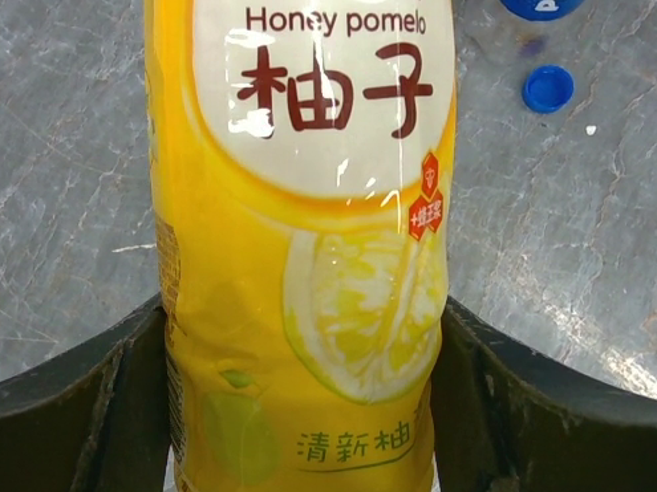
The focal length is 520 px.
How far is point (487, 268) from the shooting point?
1.151 ft

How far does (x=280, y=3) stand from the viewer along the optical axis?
7.6 centimetres

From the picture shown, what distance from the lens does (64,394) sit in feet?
0.228

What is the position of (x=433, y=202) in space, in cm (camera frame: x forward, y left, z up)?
(9.0, -1.8, 0.8)

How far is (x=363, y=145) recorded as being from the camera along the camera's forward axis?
0.082 m

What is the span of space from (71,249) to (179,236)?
319 millimetres

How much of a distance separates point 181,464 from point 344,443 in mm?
28

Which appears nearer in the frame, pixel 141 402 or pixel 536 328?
pixel 141 402

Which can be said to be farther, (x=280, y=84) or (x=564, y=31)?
(x=564, y=31)

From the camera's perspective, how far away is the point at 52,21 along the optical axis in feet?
1.265

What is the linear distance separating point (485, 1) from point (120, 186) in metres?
0.294

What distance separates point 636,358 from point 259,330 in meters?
0.334

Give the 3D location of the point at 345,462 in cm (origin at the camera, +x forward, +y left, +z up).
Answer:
(9.4, -0.3, -3.9)

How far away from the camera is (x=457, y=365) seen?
0.092m

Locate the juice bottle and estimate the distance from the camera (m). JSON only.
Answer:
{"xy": [304, 244], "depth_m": 0.083}

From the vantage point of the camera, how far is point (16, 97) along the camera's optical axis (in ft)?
1.251

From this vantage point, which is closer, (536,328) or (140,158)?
(536,328)

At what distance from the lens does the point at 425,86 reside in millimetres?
85
